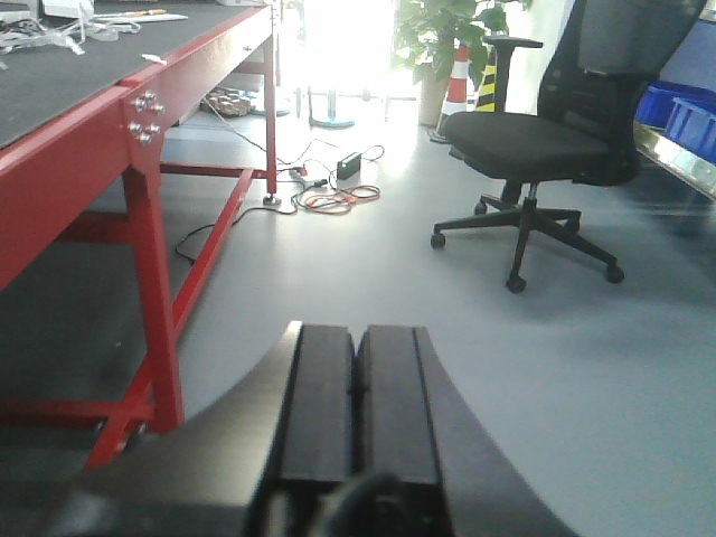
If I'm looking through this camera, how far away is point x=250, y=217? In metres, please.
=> 2.178 metres from the camera.
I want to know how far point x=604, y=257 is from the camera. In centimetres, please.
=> 191.2 centimetres, roughly.
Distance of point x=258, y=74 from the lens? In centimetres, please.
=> The depth is 212.5 centimetres.
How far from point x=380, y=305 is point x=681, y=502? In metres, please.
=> Around 0.869 metres.
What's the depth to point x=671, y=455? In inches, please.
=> 48.7 inches, roughly.
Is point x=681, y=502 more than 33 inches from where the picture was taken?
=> Yes
